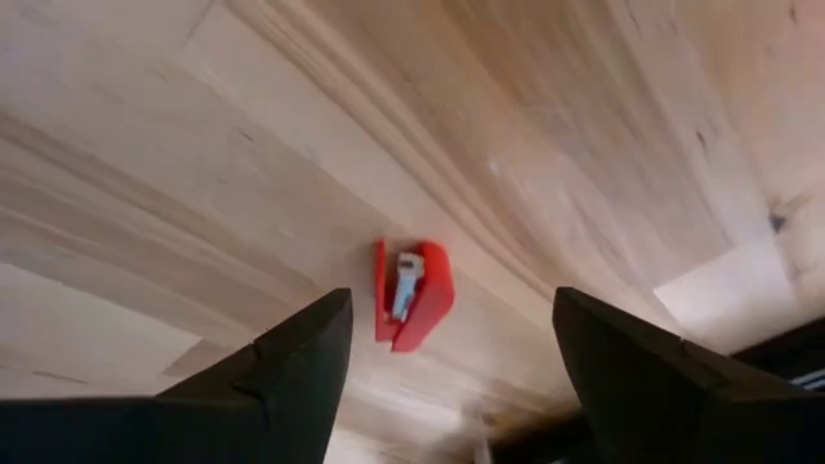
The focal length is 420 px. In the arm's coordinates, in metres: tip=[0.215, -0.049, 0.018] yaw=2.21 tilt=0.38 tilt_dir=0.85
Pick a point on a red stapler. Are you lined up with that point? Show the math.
Red stapler: pixel (413, 294)
Where the gripper would land: (445, 221)
Error right in the picture ≈ -0.011 m
Error up in the picture ≈ -0.015 m
Picture right, in the arm's axes = (cos(yaw), sin(yaw)) = (cos(2.21), sin(2.21)) = (-0.597, 0.803)
Picture up, in the arm's axes = (-sin(yaw), cos(yaw)) = (-0.803, -0.597)
Move = error right * picture right + error up * picture up = -0.011 * (-0.597, 0.803) + (-0.015) * (-0.803, -0.597) = (0.019, 0.000) m
Target = tip + move = (0.215, -0.049) + (0.019, 0.000) = (0.234, -0.049) m
Length of the move = sqrt(0.019^2 + 0.000^2) = 0.019 m
Lined up (within 0.02 m)? 0.019 < 0.02, so yes
